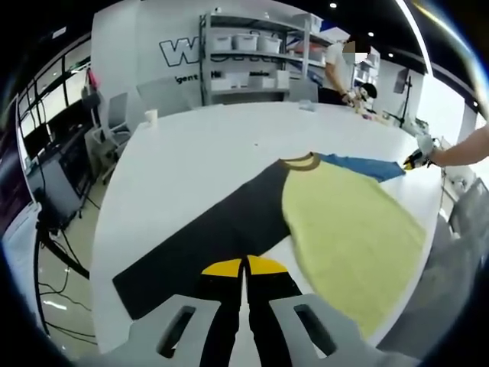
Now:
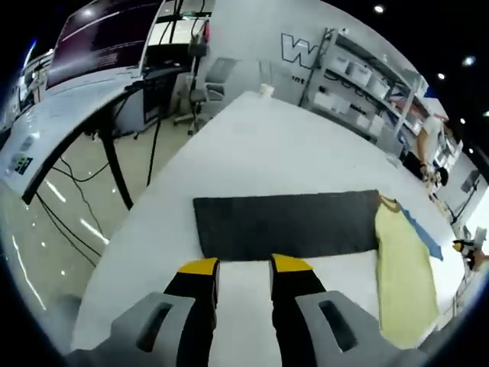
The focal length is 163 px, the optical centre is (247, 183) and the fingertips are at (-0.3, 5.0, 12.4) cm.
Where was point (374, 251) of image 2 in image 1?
[289, 237]
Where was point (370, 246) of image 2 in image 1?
[283, 234]
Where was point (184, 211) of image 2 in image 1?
[112, 293]
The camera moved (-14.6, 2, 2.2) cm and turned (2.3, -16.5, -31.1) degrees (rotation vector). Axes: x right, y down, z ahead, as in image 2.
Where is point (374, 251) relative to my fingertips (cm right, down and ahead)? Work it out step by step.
Same point in image 1: (289, 237)
Lens distortion: too large to triangulate
Estimated depth ≈ 20.7 cm
Right of the camera ≈ 22.9 cm
Down from the camera ≈ 12.3 cm
Offset = (right, down, depth) - fingertips = (22.9, 12.3, 20.7) - (-0.3, 5.0, 12.4) = (23.2, 7.3, 8.3) cm
If I closed now, would that point be between the fingertips? no
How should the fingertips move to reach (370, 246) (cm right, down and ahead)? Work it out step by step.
Same point in image 1: (283, 234)
Lens distortion: too large to triangulate
Estimated depth ≈ 21.1 cm
Right of the camera ≈ 21.9 cm
Down from the camera ≈ 11.3 cm
Offset = (right, down, depth) - fingertips = (21.9, 11.3, 21.1) - (-0.3, 5.0, 12.4) = (22.2, 6.3, 8.7) cm
If I closed now, would that point be between the fingertips? no
